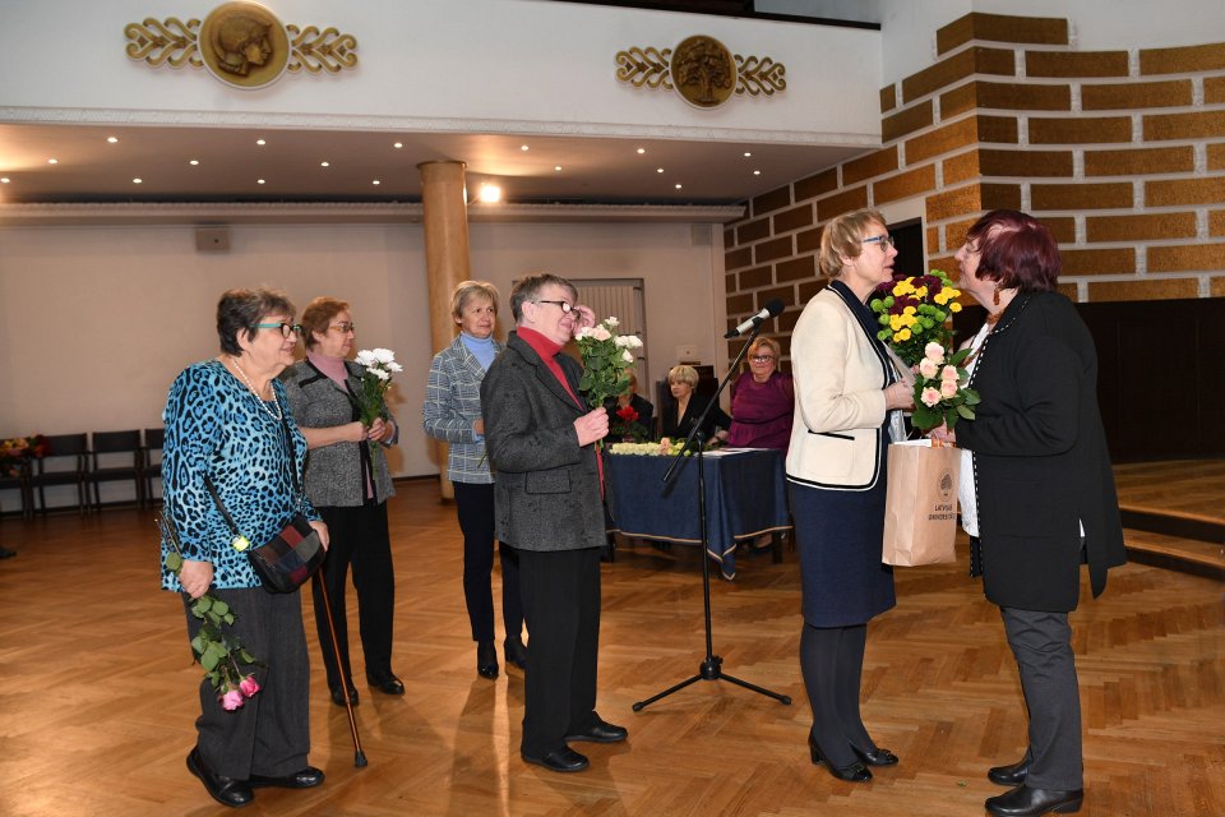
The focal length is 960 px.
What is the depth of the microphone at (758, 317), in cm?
321.1
